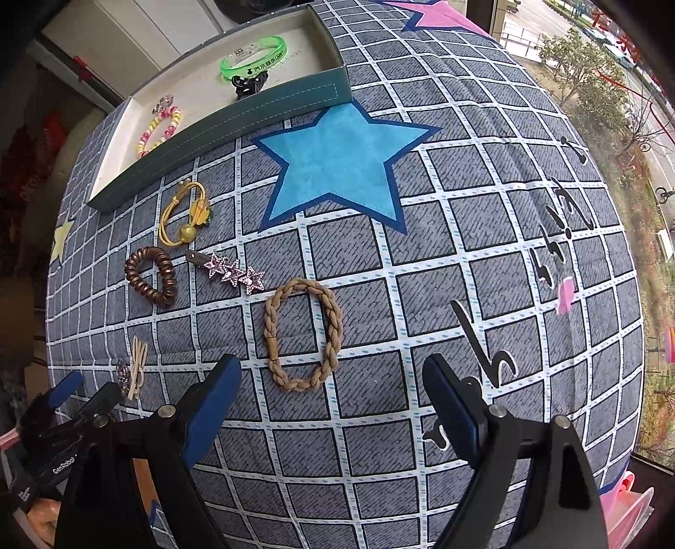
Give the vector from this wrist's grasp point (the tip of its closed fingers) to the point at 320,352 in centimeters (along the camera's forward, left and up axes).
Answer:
(0.9, 0.7, 0.2)

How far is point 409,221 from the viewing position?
0.454 ft

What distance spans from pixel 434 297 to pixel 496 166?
0.101 metres

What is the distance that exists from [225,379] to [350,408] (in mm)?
70

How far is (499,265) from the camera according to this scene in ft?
0.406

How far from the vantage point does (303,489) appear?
12.6 centimetres

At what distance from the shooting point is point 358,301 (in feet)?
0.453

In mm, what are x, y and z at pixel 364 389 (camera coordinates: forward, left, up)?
(130, -18, -54)

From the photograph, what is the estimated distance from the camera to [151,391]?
159mm

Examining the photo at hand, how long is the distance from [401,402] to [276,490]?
0.102 meters

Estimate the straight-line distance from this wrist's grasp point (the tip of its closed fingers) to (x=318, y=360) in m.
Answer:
0.011

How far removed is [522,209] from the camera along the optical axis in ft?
0.408

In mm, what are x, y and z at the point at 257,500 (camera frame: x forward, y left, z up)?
(130, 50, -147)

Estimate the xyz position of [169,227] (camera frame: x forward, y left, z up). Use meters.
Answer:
(0.178, 0.130, 0.049)

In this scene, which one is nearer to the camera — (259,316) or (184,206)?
(259,316)

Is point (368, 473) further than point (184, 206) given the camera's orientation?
No

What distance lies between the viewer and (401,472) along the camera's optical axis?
117 mm

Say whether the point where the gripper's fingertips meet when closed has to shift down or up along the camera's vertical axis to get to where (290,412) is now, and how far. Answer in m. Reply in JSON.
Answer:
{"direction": "down", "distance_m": 0.035}

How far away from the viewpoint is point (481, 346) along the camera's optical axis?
12.1 cm

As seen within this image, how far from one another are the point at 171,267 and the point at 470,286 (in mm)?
189

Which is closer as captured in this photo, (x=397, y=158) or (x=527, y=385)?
(x=527, y=385)

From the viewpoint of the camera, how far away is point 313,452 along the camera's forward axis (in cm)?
13.0

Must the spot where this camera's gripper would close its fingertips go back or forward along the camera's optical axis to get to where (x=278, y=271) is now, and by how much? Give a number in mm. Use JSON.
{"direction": "forward", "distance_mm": 22}

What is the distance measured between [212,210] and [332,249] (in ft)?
0.318

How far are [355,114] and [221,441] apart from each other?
24.8 cm
